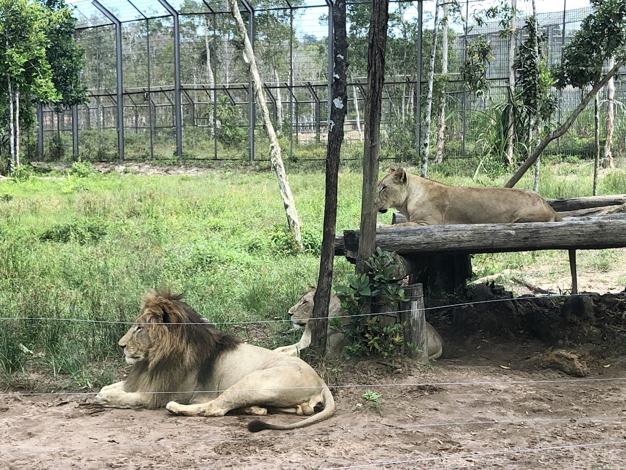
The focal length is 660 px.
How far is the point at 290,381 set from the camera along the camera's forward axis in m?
4.90

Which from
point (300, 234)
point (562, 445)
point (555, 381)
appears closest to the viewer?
point (562, 445)

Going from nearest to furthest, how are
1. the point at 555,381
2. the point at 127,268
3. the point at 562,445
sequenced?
the point at 562,445 → the point at 555,381 → the point at 127,268

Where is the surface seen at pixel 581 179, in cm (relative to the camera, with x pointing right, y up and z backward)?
(663, 136, -1639)

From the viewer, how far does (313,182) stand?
19.1 metres

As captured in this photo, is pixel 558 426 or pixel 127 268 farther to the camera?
pixel 127 268

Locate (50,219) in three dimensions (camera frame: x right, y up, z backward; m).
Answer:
(-5.17, 0.30, -13.09)

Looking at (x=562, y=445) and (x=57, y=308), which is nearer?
(x=562, y=445)

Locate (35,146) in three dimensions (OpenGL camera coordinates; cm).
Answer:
(-1288, 409, -3081)

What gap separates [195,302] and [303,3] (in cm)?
1888

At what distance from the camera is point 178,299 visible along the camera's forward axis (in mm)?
5387

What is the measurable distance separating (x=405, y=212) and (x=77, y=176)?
1745 centimetres

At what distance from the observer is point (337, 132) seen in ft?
19.3

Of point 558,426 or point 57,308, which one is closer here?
point 558,426

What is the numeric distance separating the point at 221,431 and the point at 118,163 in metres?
23.6

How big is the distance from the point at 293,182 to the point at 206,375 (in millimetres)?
14277

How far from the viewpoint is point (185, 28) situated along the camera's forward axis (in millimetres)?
27656

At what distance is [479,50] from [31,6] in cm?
1540

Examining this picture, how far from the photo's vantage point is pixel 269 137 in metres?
12.4

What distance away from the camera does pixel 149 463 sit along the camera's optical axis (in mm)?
3941

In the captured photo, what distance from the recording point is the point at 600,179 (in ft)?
53.3

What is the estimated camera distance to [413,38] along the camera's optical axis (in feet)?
81.0

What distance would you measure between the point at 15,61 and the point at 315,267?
16.1 metres
